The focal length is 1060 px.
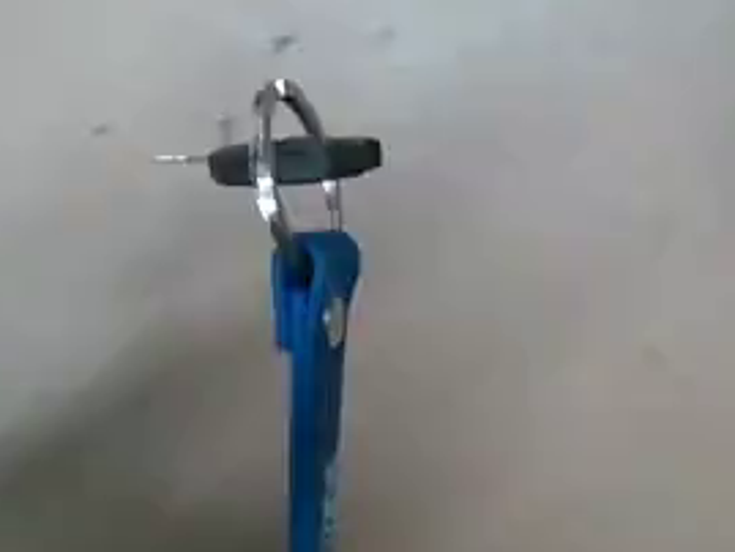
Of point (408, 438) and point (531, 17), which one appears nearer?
point (531, 17)

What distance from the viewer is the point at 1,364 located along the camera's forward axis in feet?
1.12

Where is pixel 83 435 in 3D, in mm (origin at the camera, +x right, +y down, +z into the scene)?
(-93, 53, 346)

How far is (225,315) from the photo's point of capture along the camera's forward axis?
0.34 meters

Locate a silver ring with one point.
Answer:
[282, 157]

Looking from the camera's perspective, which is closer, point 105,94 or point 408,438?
point 105,94

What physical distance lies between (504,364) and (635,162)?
7.8 centimetres

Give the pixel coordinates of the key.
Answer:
(310,446)

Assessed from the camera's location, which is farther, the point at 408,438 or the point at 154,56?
the point at 408,438

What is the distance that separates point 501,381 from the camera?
350 millimetres

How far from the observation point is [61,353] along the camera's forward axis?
1.118 feet

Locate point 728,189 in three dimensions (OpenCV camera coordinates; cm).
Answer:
(11.7, -2.8, 34.2)

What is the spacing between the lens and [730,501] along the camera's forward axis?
362 millimetres

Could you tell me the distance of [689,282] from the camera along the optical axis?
34.7cm

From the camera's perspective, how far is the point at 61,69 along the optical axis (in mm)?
325

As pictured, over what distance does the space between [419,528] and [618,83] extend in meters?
0.16

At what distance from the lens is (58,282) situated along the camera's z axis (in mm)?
337

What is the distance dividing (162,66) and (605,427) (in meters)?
0.19

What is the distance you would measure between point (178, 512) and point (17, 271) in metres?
0.10
